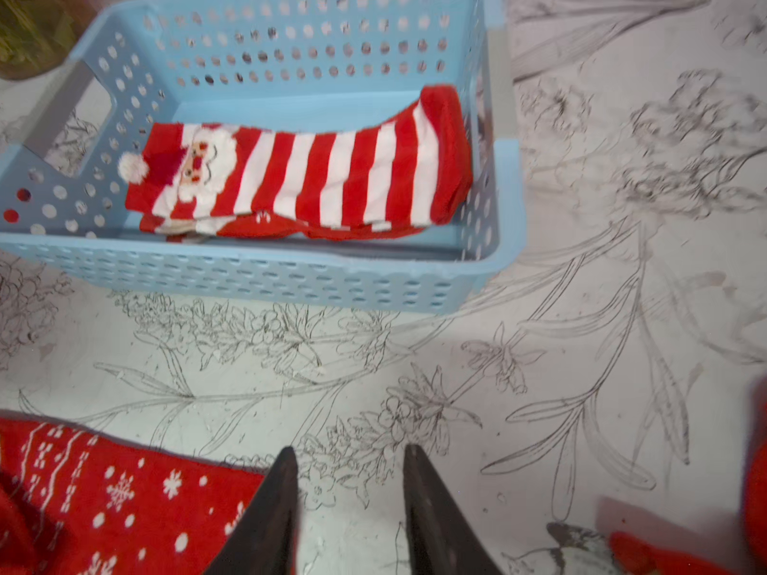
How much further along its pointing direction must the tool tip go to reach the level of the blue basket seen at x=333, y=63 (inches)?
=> 10 inches along the approach axis.
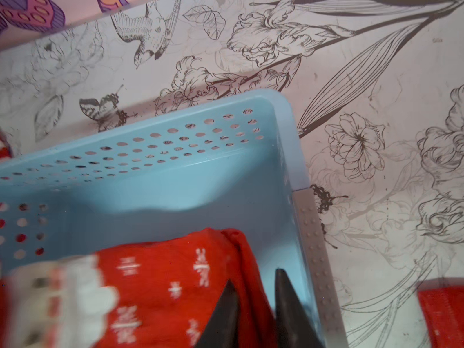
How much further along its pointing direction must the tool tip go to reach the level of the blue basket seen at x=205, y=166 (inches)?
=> 5 inches along the approach axis.
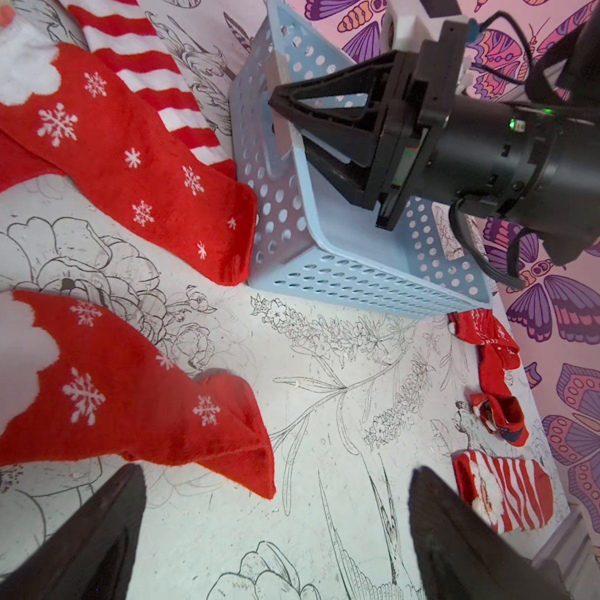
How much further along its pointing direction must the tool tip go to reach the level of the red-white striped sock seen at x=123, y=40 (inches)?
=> 9 inches along the approach axis.
